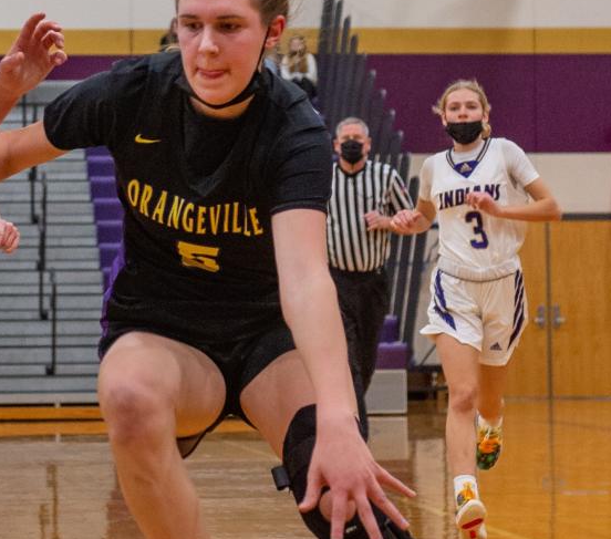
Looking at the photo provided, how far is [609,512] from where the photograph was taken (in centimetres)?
788

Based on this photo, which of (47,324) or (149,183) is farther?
(47,324)

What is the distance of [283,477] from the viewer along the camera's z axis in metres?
3.40

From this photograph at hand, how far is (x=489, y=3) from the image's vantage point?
2057 centimetres

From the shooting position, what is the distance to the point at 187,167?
3419 millimetres

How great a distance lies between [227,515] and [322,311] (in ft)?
15.0

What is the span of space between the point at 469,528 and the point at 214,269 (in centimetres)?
318

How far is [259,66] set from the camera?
11.3 ft

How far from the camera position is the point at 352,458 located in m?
2.82

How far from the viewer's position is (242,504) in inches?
313

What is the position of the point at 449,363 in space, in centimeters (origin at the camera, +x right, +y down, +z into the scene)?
(63, 41, 704)

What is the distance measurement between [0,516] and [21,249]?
9.99 meters

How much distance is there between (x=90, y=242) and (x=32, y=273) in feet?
2.98

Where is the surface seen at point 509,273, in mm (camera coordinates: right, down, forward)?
(914, 20, 7226)

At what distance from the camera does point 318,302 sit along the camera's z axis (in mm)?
3065

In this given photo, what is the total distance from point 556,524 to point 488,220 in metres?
1.43

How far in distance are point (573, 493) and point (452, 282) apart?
2.17 meters

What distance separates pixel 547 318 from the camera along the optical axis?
2041 centimetres

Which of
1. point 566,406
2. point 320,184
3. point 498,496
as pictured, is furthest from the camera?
point 566,406

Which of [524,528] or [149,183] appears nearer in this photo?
[149,183]

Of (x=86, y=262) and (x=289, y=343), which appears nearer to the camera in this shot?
(x=289, y=343)

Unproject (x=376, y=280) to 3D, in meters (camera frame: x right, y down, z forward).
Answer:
(0.34, 0.05, 7.58)

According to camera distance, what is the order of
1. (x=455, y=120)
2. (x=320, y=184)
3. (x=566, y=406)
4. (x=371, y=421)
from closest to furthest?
(x=320, y=184) → (x=455, y=120) → (x=371, y=421) → (x=566, y=406)
